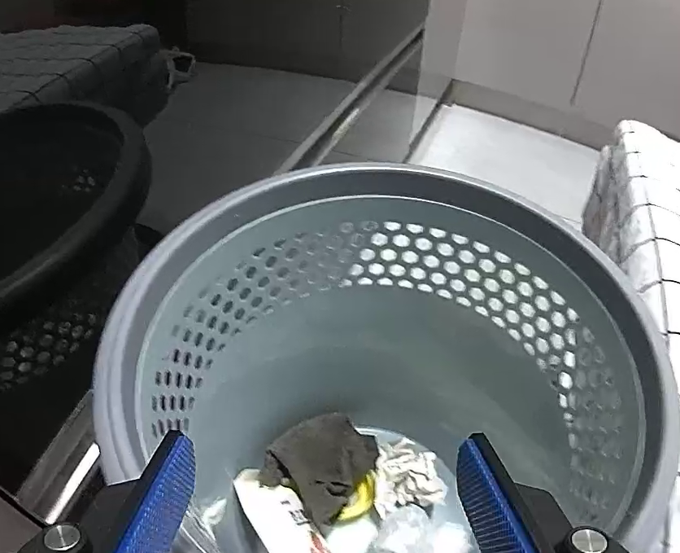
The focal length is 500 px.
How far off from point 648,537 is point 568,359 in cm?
14.1

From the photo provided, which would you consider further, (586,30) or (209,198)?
(586,30)

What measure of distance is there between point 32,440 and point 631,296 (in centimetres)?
32.4

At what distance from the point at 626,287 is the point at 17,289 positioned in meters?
0.306

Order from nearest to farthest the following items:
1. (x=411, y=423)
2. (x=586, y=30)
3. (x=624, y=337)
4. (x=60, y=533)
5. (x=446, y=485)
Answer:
(x=60, y=533), (x=624, y=337), (x=446, y=485), (x=411, y=423), (x=586, y=30)

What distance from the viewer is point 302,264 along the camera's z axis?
12.66 inches

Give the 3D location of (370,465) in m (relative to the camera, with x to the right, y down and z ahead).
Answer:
(0.026, 0.155, 0.390)

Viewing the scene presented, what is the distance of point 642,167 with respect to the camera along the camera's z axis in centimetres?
38.5

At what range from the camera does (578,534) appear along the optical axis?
73 millimetres

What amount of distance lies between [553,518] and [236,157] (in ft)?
1.075

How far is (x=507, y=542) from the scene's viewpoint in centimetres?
8.1

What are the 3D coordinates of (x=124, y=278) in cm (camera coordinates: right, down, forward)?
(-12.8, 0.0, 27.8)

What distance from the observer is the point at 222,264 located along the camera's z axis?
27.3cm

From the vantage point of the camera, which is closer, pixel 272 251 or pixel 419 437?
pixel 272 251

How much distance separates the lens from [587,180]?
46.31 inches

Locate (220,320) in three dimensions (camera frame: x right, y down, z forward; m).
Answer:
(-0.071, 0.026, 0.289)

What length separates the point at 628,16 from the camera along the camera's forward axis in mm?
1009

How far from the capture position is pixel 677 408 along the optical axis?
0.596 ft

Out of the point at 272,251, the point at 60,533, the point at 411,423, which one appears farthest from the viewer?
the point at 411,423

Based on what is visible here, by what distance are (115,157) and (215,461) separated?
20.7 centimetres

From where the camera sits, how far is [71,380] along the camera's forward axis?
244 millimetres

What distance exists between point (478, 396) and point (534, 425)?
0.061 metres

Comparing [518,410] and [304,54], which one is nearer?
[518,410]
